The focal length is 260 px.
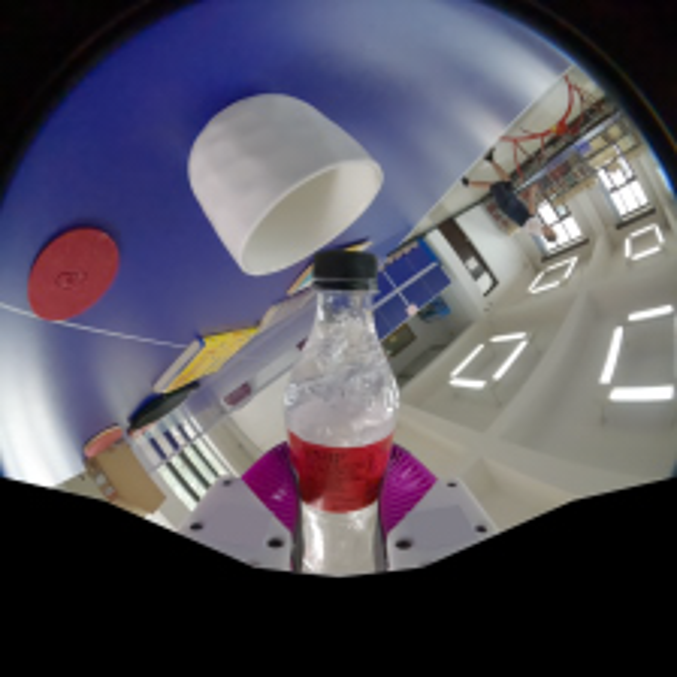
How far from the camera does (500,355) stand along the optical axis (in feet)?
19.66

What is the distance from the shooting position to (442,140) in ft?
1.01

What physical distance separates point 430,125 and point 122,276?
0.39 metres

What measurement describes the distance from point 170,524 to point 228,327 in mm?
3041

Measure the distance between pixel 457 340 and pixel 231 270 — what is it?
7538 millimetres

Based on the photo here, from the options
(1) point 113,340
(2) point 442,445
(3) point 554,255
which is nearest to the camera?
(1) point 113,340

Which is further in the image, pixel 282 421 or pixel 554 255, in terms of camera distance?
pixel 554 255

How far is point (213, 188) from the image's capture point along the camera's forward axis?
0.332 ft

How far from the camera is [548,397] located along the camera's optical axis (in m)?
2.88

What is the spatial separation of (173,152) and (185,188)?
0.04m

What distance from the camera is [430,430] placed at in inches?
156.28

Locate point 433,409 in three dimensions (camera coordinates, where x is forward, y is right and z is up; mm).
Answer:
(5876, 2263, -1714)

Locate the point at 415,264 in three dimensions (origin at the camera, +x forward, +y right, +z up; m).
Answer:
(6.792, 2.082, 1.988)

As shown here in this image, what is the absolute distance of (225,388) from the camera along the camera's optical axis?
4.402 feet

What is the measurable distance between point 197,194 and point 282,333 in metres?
1.02

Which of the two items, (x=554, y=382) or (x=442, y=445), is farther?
(x=442, y=445)

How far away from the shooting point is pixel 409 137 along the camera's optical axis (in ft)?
0.85

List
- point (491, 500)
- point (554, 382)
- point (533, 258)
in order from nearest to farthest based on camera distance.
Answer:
1. point (491, 500)
2. point (554, 382)
3. point (533, 258)

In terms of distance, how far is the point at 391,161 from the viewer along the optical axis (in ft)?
1.01

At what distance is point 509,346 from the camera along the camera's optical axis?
5792 mm

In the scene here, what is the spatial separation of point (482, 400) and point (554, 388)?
193.3 centimetres

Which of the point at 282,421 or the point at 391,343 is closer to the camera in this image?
the point at 282,421

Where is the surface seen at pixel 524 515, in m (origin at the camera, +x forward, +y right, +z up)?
(1.848, 2.124, -2.035)
